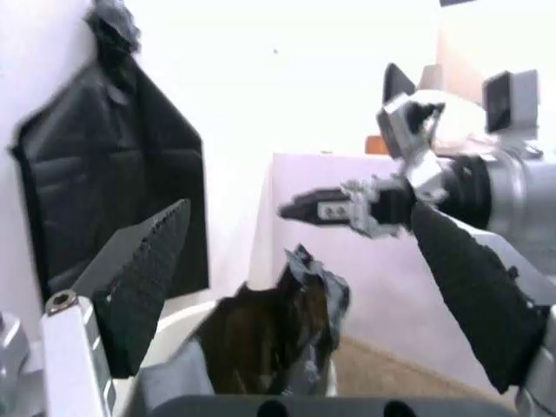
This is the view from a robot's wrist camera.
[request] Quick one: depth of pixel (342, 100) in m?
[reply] Around 1.413 m.
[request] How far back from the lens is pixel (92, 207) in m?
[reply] Somewhere near 0.439 m.
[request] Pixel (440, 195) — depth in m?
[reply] Looks like 0.271 m.
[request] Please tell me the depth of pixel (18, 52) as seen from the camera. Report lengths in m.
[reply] That's 0.376 m.
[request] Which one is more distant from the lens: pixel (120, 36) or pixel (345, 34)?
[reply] It would be pixel (345, 34).
